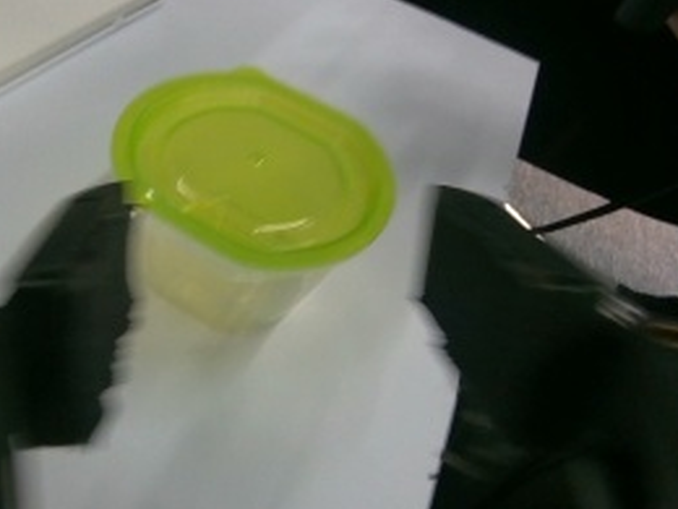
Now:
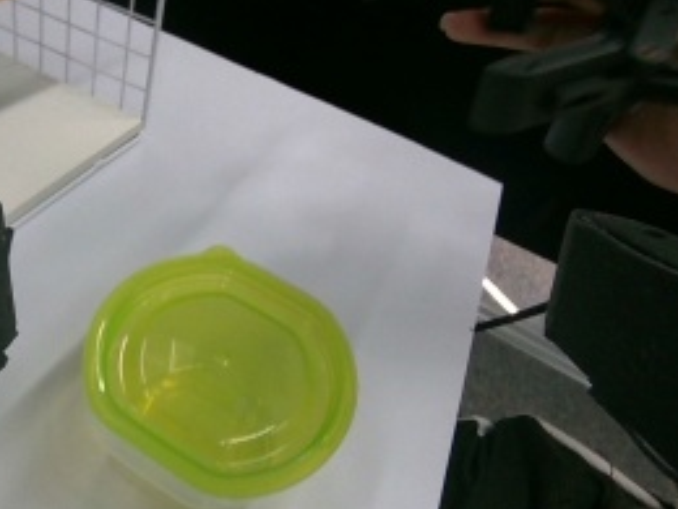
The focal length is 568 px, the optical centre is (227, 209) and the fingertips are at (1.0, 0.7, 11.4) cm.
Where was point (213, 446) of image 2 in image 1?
[250, 233]
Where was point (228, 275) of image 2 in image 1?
[257, 93]
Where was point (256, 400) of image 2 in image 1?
[291, 197]
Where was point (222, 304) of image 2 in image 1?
[253, 118]
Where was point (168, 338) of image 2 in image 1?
[197, 142]
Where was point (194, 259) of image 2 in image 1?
[221, 76]
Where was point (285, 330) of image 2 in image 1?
[317, 143]
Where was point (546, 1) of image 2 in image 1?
out of view
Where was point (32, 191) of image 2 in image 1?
[51, 38]
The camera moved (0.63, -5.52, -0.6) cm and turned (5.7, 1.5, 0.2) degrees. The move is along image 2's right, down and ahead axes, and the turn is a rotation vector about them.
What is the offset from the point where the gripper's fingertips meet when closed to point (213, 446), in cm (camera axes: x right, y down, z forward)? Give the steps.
In image 1: (250, 233)
Lens distortion: small
Without the rotation = (250, 233) rotated by (-5.7, -1.5, -0.2) degrees = (235, 290)
Shift in y = 290 - 446 = -156 px
Pixels from centre = 290 - 209 = 81 px
Depth = (focal length * move down - pixels from centre * move ahead) / shift = (568 * (-5.52) - 81 * (-0.6)) / (-156) = (-3135.36 - (-48.6)) / (-156) = -3086.76 / (-156) = 19.8 cm
Right of the camera = (x - centre x) * depth / focal length = (213 - 227) * 19.8 / 568 = -0.5 cm
Down from the camera = (y - centre y) * depth / focal length = (446 - 209) * 19.8 / 568 = 8.3 cm
Offset = (right, down, depth) - fingertips = (-0.5, 8.3, 19.8) - (1.0, 0.7, 11.4) = (-1.5, 7.6, 8.4) cm
Between the fingers? no
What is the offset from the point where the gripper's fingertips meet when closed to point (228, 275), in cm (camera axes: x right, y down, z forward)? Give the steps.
In image 1: (257, 93)
Lens distortion: small
Without the rotation = (257, 93) rotated by (-5.7, -1.5, -0.2) degrees = (241, 151)
Shift in y = 151 - 275 = -124 px
Pixels from centre = 151 - 209 = -58 px
Depth = (focal length * move down - pixels from centre * move ahead) / shift = (568 * (-5.52) - (-58) * (-0.6)) / (-124) = (-3135.36 - 34.8) / (-124) = -3170.16 / (-124) = 25.6 cm
Right of the camera = (x - centre x) * depth / focal length = (228 - 227) * 25.6 / 568 = 0.0 cm
Down from the camera = (y - centre y) * depth / focal length = (275 - 209) * 25.6 / 568 = 3.0 cm
Offset = (right, down, depth) - fingertips = (0.0, 3.0, 25.6) - (1.0, 0.7, 11.4) = (-1.0, 2.3, 14.2) cm
Between the fingers? no
